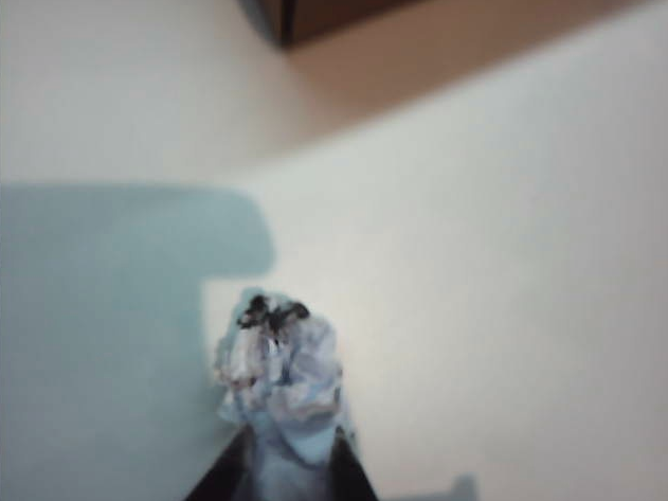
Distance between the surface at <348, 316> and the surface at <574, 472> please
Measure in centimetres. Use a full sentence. The surface at <348, 316> and the surface at <574, 472> sit about 8.6 cm from each other.
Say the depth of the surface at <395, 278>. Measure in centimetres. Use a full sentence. From where the picture was taken, the surface at <395, 278> is about 14.3 cm away.
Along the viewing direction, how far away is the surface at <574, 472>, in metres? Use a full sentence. The distance from the camera to the surface at <574, 472> is 0.147 m.
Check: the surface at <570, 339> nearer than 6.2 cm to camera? no
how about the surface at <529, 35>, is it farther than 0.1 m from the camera yes
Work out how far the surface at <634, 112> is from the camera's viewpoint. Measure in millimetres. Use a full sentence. The camera sees the surface at <634, 112> at a depth of 162 mm.
